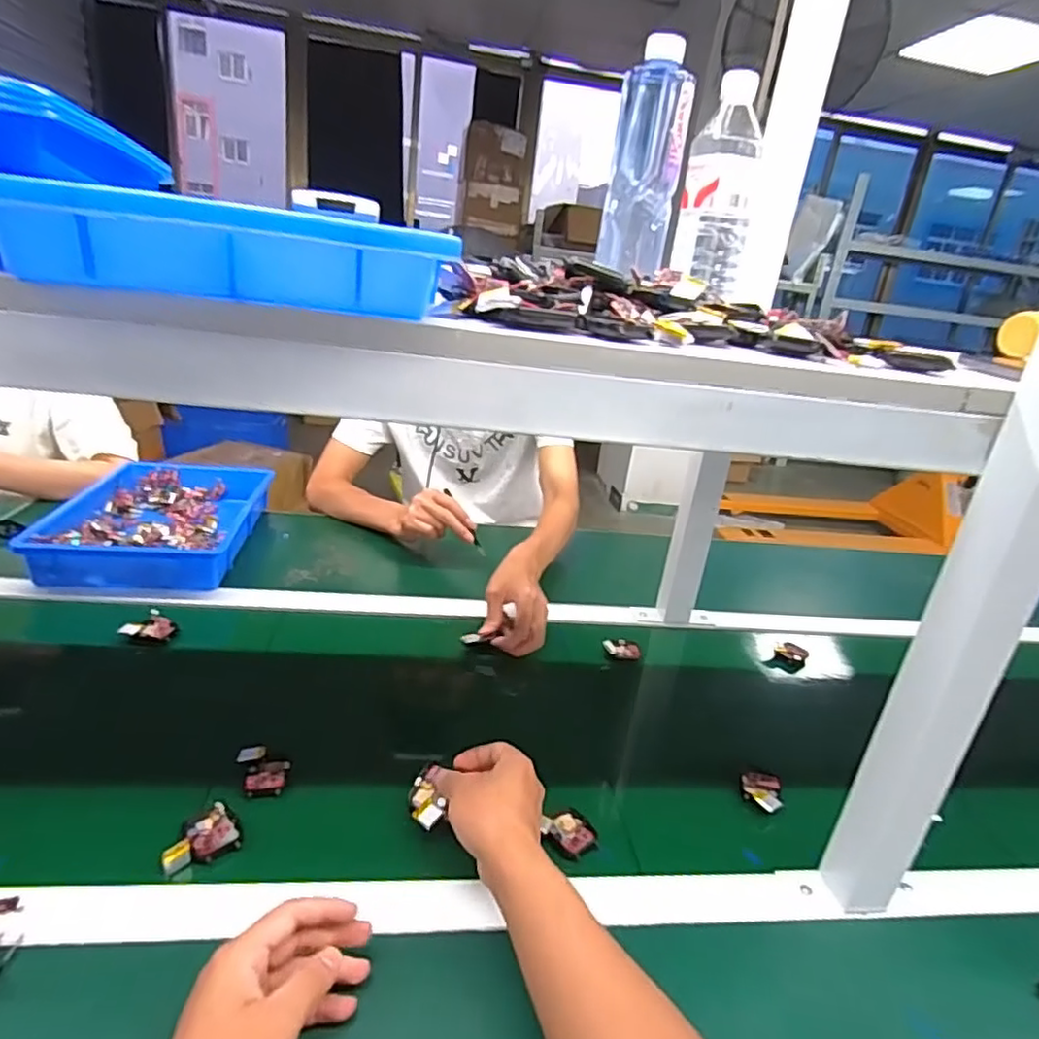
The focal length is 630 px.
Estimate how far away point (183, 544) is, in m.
0.937
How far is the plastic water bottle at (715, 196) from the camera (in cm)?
62.3
